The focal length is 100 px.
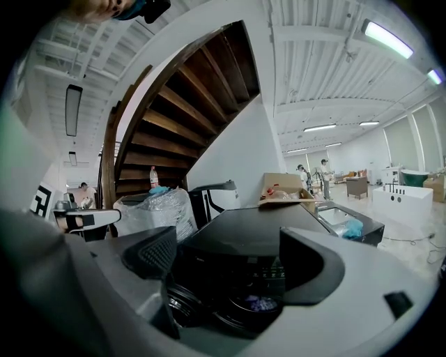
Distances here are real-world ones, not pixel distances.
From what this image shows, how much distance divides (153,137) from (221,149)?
41.75 inches

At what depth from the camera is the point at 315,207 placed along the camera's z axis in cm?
82.7

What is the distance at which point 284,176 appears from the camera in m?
1.459

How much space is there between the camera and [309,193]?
1.009 m

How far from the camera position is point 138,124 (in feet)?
2.442

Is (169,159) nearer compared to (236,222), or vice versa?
(236,222)

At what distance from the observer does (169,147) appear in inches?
50.49

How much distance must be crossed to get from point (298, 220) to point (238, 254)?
309 mm

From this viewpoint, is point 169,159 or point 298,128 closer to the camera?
point 169,159

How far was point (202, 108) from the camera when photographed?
121.5 centimetres

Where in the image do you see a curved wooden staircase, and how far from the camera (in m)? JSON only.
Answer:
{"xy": [182, 118], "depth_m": 1.116}

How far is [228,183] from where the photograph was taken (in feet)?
4.592

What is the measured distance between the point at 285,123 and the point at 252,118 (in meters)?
1.867

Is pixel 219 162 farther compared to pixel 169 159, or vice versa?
pixel 219 162

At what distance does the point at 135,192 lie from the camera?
1.344 metres

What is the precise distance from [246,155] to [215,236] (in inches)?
56.85

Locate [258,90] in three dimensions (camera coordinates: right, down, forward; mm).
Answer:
(561, -1501, 1465)

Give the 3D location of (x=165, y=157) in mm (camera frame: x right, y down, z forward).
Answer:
(-920, -311, 1457)
